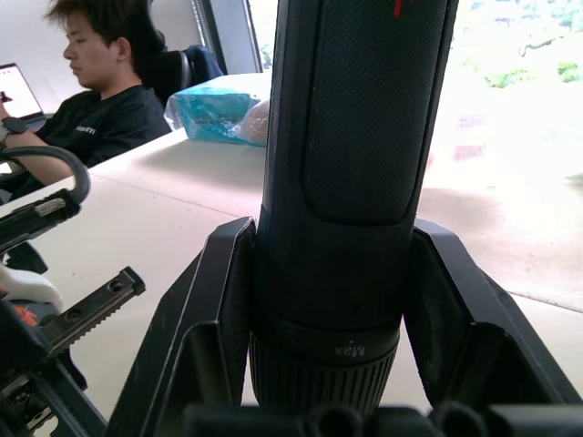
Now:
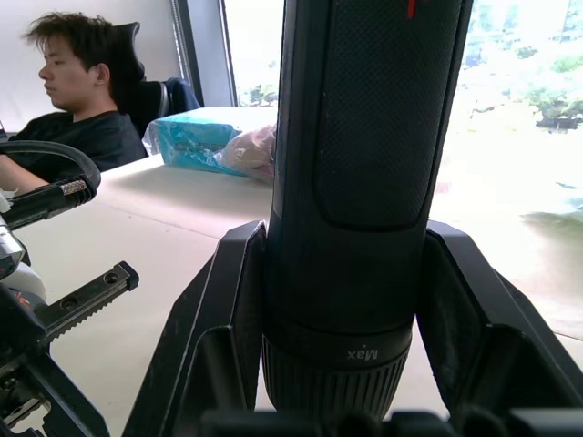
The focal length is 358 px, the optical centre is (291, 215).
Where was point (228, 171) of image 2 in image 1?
[248, 143]
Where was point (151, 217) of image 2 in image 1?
[174, 196]
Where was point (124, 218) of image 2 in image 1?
[148, 198]
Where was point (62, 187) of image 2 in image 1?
moved
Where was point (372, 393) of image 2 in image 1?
on the gripper
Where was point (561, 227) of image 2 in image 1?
out of view
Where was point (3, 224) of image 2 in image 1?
out of view
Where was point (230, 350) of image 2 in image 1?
on the gripper
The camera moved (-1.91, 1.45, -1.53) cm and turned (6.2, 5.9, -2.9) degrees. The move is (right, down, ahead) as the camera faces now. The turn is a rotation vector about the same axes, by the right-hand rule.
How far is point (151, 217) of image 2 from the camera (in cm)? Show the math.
In image 1: (174, 196)
Lens distortion: small
Without the rotation = (174, 196) rotated by (-6.2, -5.9, 2.9) degrees = (132, 228)
Shift in x = 132 - 151 = -19 px
Pixels from centre = 132 - 291 = -159 px
Depth = (focal length · move right - pixels from centre · move ahead) / shift = (358 · (-1.91) - (-159) · (-1.53)) / (-19) = (-683.78 - 243.27) / (-19) = -927.05 / (-19) = 48.8 cm
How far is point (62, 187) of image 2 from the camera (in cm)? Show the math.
In image 1: it moved, so can't triangulate
Estimated depth ≈ 15.6 cm
